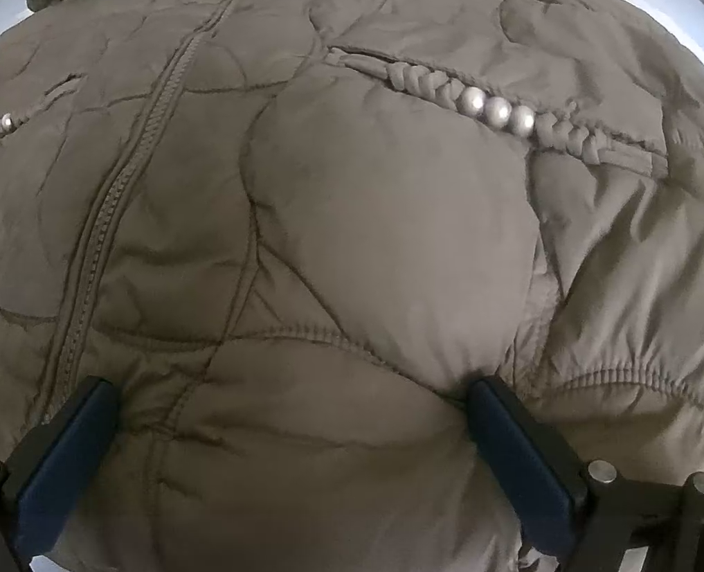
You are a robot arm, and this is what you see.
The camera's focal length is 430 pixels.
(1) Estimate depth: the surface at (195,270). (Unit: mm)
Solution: 115 millimetres, roughly.
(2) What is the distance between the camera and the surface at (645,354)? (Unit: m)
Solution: 0.100 metres or so.
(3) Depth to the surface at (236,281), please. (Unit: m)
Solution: That's 0.113 metres.
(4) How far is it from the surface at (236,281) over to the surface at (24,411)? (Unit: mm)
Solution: About 83 millimetres apart.
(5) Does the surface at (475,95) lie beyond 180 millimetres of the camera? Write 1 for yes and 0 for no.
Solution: 0
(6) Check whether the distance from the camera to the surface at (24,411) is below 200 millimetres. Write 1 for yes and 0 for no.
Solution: 1
